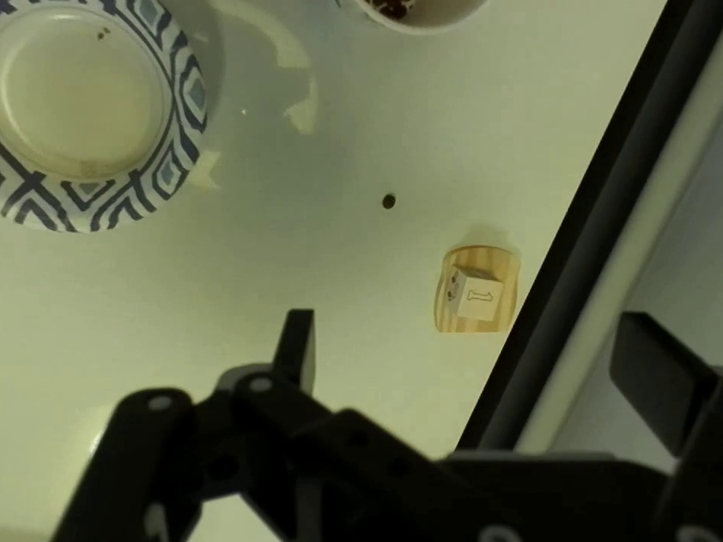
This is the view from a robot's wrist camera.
Input: Would turning the camera to the right make the thin striped wooden slab seen at (495, 261) drift toward the edge of the frame?
Output: no
Input: Is the small pale cube seen at (474, 290) more or less of a hazard to an arm working on the left side of the view than to one on the right?
Output: less
Input: The small pale cube seen at (474, 290) would linger in the frame longest under a pan in which direction, right or left?
Output: right
Input: Along a one-metre shelf, which could you line up fewer of, end to end: the thin striped wooden slab seen at (495, 261) or the small pale cube seen at (474, 290)?
Output: the thin striped wooden slab
Input: Would the thin striped wooden slab seen at (495, 261) have to move rightward in the picture to reach its centre?
Output: no
